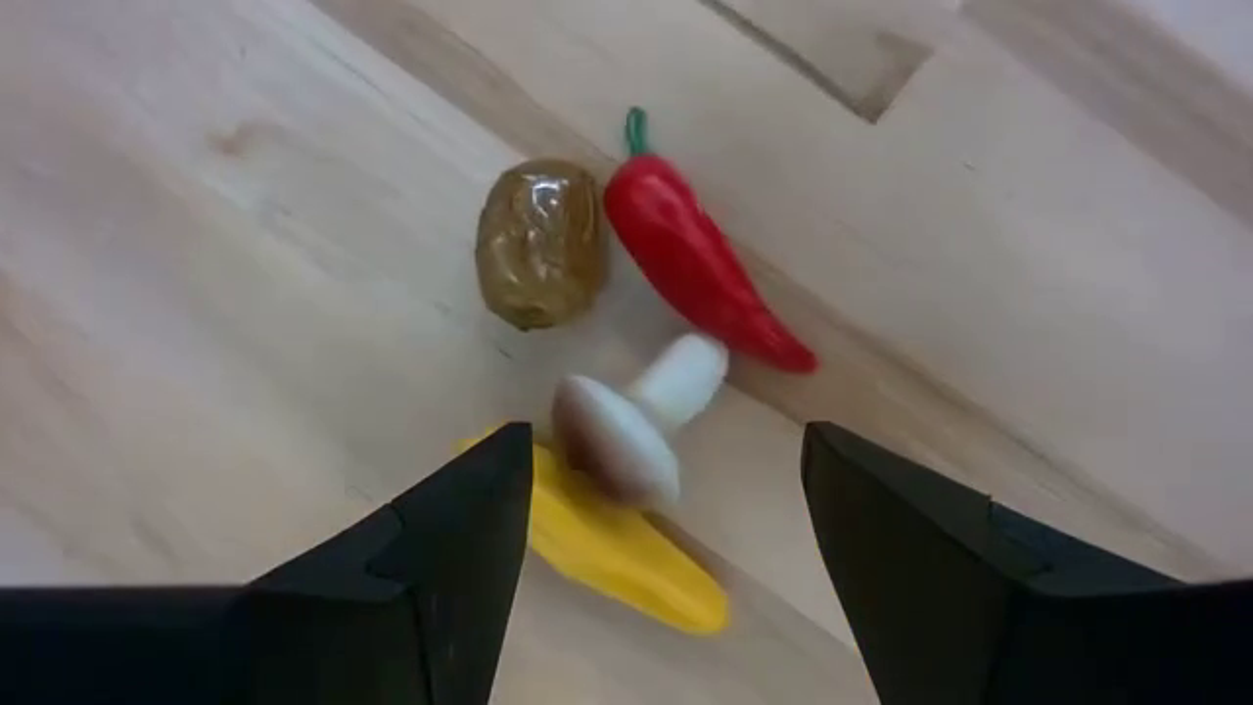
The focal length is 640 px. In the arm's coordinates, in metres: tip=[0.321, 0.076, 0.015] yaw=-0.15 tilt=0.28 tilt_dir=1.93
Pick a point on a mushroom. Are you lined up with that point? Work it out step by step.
Mushroom: pixel (631, 420)
Going straight down, the gripper lands at: (685, 443)
Gap right in the image ≈ -0.009 m
Gap up in the image ≈ 0.006 m
Image right, in the arm's axes = (cos(yaw), sin(yaw)) = (cos(-0.15), sin(-0.15)) = (0.989, -0.149)
Image up, in the arm's axes = (-sin(yaw), cos(yaw)) = (0.149, 0.989)
Move = gap right · image right + gap up · image up = -0.009 · (0.989, -0.149) + 0.006 · (0.149, 0.989) = (-0.008, 0.007) m
Goal = tip + move = (0.321, 0.076) + (-0.008, 0.007) = (0.313, 0.083) m
Length of the move = √((-0.008)² + 0.007²) = 0.011 m
Lined up (within 0.02 m)? 0.011 < 0.02, so yes
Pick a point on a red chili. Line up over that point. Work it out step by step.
Red chili: pixel (709, 269)
Going straight down, the gripper lands at: (685, 443)
Gap right in the image ≈ 0.003 m
Gap up in the image ≈ 0.032 m
Image right, in the arm's axes = (cos(yaw), sin(yaw)) = (cos(-0.15), sin(-0.15)) = (0.989, -0.149)
Image up, in the arm's axes = (-sin(yaw), cos(yaw)) = (0.149, 0.989)
Move = gap right · image right + gap up · image up = 0.003 · (0.989, -0.149) + 0.032 · (0.149, 0.989) = (0.008, 0.031) m
Goal = tip + move = (0.321, 0.076) + (0.008, 0.031) = (0.329, 0.107) m
Length of the move = √(0.008² + 0.031²) = 0.032 m
Already lined up (within 0.02 m)? 0.032 ≥ 0.02, so no
